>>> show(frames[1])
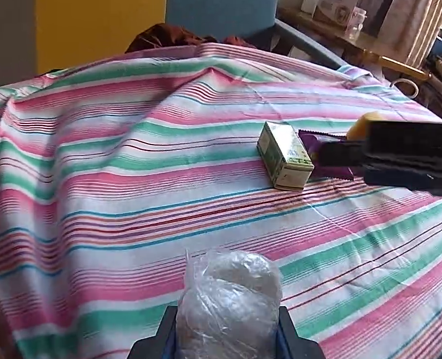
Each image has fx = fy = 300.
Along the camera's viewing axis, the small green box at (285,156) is 28.6 cm out.
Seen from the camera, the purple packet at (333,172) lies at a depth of 31.4 cm.
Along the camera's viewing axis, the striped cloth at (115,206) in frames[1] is 23.1 cm out.
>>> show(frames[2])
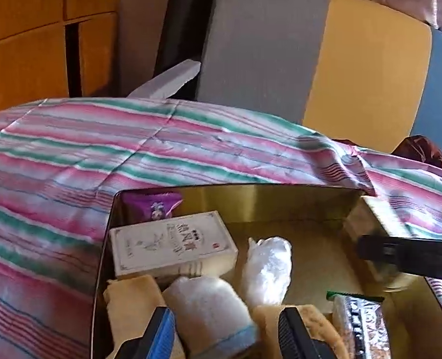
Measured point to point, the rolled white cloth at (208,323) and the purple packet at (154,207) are 13.2 cm apart.
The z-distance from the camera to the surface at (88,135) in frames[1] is 29.3 cm.
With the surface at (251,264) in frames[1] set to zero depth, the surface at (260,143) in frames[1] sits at 21.3 cm.
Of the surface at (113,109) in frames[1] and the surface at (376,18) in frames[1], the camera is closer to the surface at (113,109) in frames[1].
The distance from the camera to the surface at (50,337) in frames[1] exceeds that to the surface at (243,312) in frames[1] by 4.9 cm.
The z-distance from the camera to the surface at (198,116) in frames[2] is 54.2 cm.
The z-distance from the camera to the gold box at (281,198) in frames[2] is 33.3 cm.
